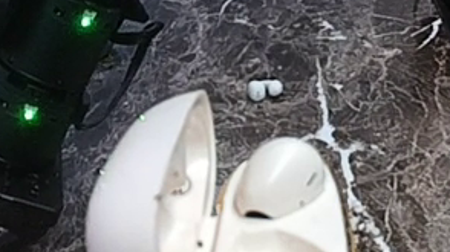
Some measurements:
- Depth reading at the earbud at pixel column 283, row 176, in meters?
= 0.088
- Teleop here, how wide is the earbud at pixel column 283, row 176 so I can set the jaws, in meters?
= 0.015
